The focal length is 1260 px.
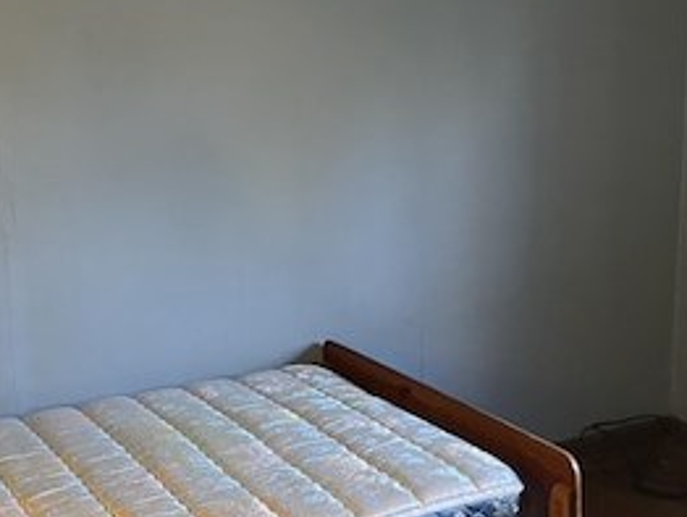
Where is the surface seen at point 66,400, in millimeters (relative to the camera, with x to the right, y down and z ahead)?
(-669, 342, 3032)

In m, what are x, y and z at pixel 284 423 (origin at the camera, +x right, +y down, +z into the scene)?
(-0.13, 0.37, 2.81)

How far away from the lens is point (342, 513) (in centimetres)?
239

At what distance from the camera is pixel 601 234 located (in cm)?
376

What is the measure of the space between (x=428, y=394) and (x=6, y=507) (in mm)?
1020

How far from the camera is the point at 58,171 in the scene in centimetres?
290

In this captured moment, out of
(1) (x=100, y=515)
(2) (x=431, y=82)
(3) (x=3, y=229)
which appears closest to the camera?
(1) (x=100, y=515)

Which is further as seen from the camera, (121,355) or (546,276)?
(546,276)

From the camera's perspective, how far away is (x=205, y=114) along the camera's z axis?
306 cm

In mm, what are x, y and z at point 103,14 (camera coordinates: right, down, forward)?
(-554, -563, 2875)

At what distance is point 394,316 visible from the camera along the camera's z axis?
3.46 m

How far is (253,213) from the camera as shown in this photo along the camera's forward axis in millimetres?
3173

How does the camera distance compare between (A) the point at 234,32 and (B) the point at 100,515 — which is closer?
(B) the point at 100,515

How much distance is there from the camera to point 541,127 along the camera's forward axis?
11.7 ft

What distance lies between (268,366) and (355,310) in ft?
0.92

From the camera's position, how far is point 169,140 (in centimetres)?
302

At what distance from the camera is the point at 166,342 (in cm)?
313

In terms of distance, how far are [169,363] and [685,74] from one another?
1.79m

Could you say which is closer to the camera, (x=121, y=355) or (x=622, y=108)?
(x=121, y=355)

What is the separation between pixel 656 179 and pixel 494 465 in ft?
5.08

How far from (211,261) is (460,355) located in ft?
2.77

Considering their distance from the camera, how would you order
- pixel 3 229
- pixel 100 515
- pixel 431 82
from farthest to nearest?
pixel 431 82
pixel 3 229
pixel 100 515

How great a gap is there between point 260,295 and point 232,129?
44cm
